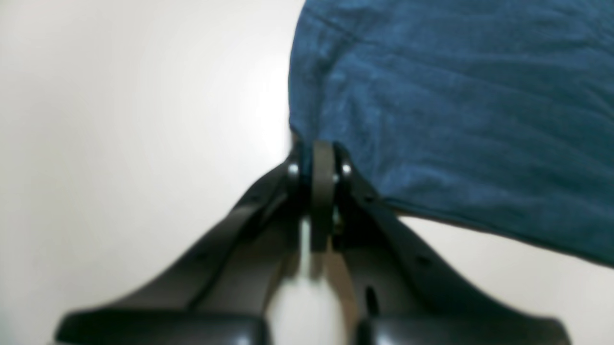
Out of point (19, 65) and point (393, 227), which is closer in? point (393, 227)
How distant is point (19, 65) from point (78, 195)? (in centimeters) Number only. 9.1
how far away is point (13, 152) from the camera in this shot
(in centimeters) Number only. 13.2
